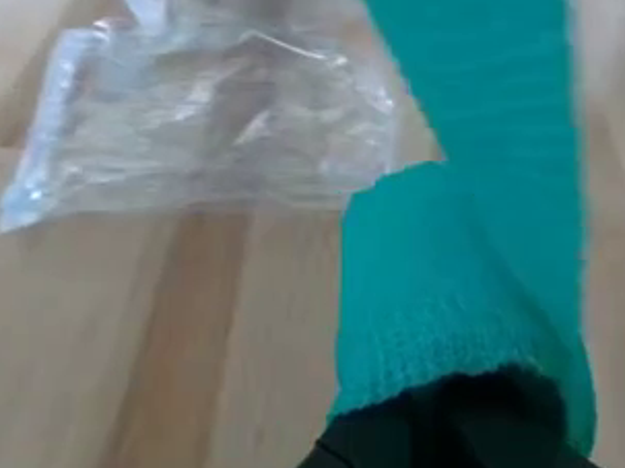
Prompt: Which sits in front relative to the camera, the spot at pixel (143, 85) or the spot at pixel (504, 271)?
1. the spot at pixel (143, 85)
2. the spot at pixel (504, 271)
Response: 2.

Prompt: I'd like to know the distance between the spot at pixel (504, 271) and the spot at pixel (56, 155).
1. 402mm
2. 249mm
Response: 2.

Prompt: Compute the depth of the spot at pixel (56, 155) in camera coordinates.
1. 305mm
2. 1046mm
3. 565mm
Response: 1.

Prompt: What's the depth of the spot at pixel (209, 215) in this frame?
1. 282mm
2. 159mm
Response: 1.

Prompt: What distance is the spot at pixel (279, 128) from the camera at?
1. 74mm
2. 330mm
3. 699mm
4. 156mm
Response: 2.

Prompt: Distance of the spot at pixel (442, 368) from the lens?
1. 179mm
2. 88mm
3. 43mm
Response: 2.

Prompt: Are the camera and the spot at pixel (3, 190) separated by more than 200mm?
1. No
2. Yes
Response: 2.

